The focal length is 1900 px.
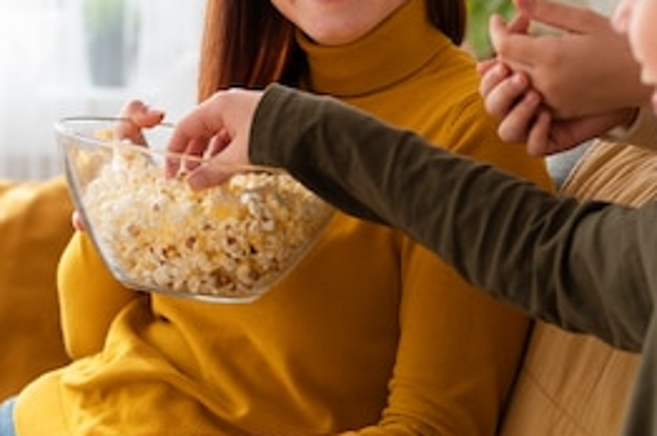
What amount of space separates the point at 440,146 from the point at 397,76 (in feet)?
0.73

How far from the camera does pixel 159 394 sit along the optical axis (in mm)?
1755

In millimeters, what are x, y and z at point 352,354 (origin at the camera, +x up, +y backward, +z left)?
(-122, -1718, -21)

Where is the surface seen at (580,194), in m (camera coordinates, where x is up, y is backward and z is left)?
(0.02, -1.75, -0.23)

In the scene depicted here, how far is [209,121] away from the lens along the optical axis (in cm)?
157

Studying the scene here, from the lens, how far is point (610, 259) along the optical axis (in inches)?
53.0

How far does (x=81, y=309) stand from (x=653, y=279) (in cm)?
81

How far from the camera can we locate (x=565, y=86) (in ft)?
4.96

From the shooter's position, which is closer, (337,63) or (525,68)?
(525,68)

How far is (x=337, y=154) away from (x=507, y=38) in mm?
172

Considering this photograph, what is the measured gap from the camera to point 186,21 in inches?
149

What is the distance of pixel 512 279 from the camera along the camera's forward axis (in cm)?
142

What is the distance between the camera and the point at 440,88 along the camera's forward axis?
181cm

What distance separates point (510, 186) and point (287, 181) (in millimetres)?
197

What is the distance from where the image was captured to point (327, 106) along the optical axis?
150cm

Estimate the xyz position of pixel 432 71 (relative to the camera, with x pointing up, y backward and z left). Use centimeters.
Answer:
(14, -185, -10)

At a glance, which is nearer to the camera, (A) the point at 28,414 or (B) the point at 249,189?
(B) the point at 249,189

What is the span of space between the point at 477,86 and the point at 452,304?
0.81ft

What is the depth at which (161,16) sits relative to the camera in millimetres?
3753

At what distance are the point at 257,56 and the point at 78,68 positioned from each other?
184cm
